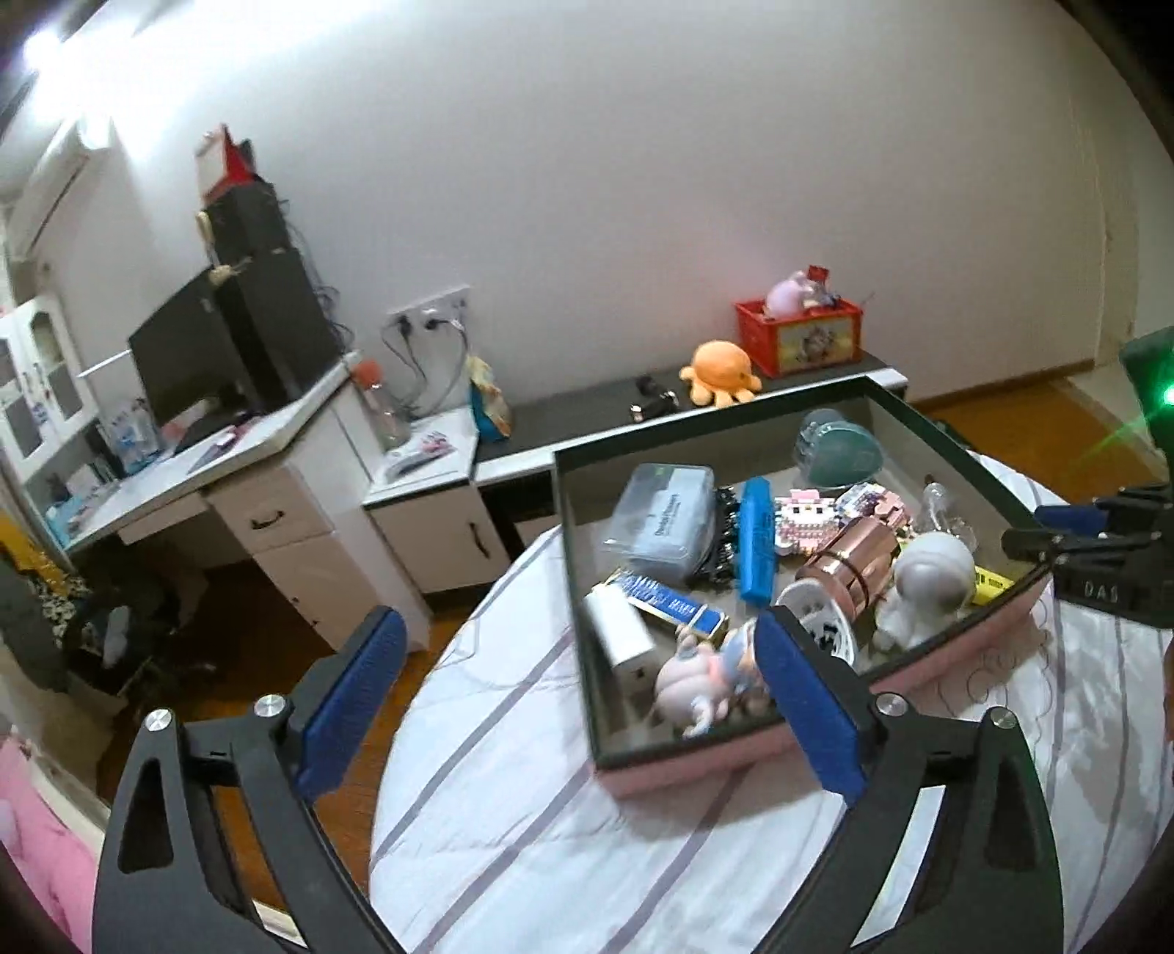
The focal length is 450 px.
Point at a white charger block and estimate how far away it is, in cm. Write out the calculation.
Position in the image: (629, 647)
Endpoints: (602, 647), (646, 627)
Apparent span = sqrt((646 - 602)^2 + (647 - 627)^2) = 48 px
Actual span ≈ 2.4 cm
Depth = focal length * actual span / apparent span = 450 * 2.4 / 48 = 22.5 cm
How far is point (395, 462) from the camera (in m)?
1.133
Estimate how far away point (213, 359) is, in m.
0.976
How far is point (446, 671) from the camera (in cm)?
26.7
